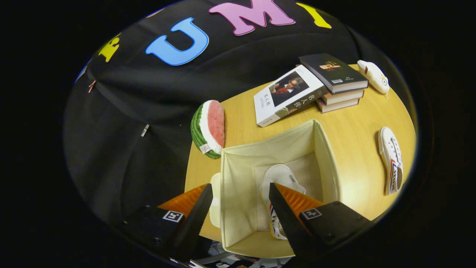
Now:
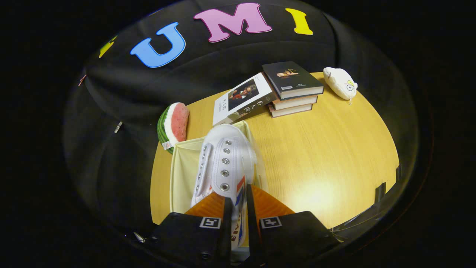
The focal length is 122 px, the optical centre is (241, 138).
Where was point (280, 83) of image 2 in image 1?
[328, 76]
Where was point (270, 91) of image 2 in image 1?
[322, 84]
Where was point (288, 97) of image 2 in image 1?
[338, 91]
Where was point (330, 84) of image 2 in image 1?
[368, 78]
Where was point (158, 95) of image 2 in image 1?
[186, 94]
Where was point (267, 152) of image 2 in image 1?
hidden
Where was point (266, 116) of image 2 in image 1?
[314, 112]
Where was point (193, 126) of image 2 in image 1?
[231, 125]
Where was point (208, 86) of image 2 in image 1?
[241, 82]
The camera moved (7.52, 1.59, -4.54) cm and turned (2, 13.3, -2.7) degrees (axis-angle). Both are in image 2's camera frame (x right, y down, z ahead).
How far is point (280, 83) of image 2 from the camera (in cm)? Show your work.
In image 1: (328, 76)
Lens distortion: too large to triangulate
Depth by eye ≈ 36.0 cm
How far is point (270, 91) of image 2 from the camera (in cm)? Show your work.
In image 1: (322, 84)
Lens distortion: too large to triangulate
Depth by eye ≈ 34.8 cm
